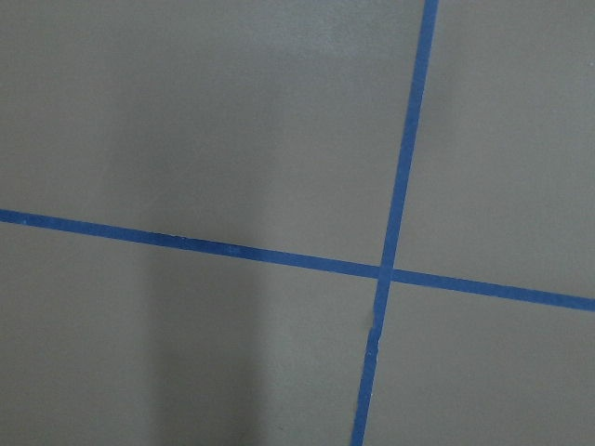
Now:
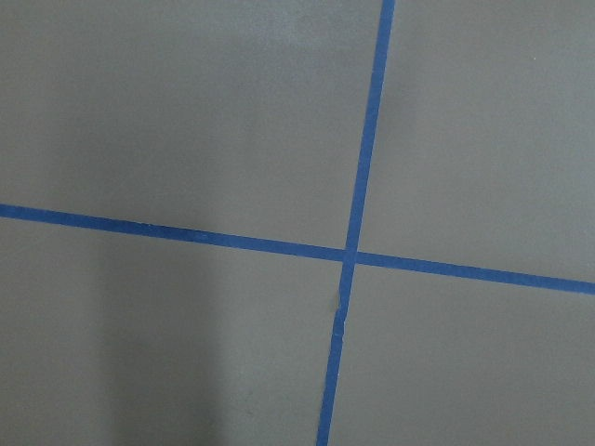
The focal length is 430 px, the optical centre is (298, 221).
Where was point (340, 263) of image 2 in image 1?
[375, 280]
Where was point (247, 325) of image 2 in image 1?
[279, 341]
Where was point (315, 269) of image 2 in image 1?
[349, 286]
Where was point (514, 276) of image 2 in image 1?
[564, 298]
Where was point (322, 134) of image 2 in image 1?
[358, 146]
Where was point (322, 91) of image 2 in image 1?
[358, 102]
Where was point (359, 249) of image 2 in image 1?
[395, 266]
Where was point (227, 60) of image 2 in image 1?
[261, 72]
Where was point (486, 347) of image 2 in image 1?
[531, 372]
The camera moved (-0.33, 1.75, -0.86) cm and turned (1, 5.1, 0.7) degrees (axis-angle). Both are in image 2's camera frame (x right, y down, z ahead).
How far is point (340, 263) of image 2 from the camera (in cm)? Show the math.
In image 1: (375, 280)
Lens distortion: small
Without the rotation = (375, 280) rotated by (-1, -5.1, -0.7) degrees = (337, 286)
Shift in y = 286 - 263 = 23 px
Pixels from centre = 286 - 221 = 65 px
Depth = (focal length * move down - pixels from centre * move ahead) / shift = (430 * 1.75 - 65 * (-0.86)) / 23 = (752.5 - (-55.9)) / 23 = 808.4 / 23 = 35.1 cm
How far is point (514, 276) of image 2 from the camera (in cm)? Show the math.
In image 1: (564, 298)
Lens distortion: small
Without the rotation = (564, 298) rotated by (-1, -5.1, -0.7) degrees = (515, 299)
Shift in y = 299 - 276 = 23 px
Pixels from centre = 299 - 221 = 78 px
Depth = (focal length * move down - pixels from centre * move ahead) / shift = (430 * 1.75 - 78 * (-0.86)) / 23 = (752.5 - (-67.08)) / 23 = 819.58 / 23 = 35.6 cm
